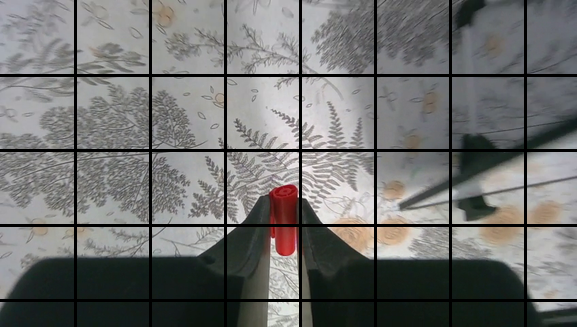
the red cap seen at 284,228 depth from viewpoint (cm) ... 14.5
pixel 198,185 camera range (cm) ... 23.3
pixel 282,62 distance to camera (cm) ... 21.2
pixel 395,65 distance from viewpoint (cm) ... 22.0
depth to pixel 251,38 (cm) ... 20.5
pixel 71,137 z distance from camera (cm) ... 21.4
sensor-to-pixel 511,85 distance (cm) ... 23.2
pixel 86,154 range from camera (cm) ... 21.8
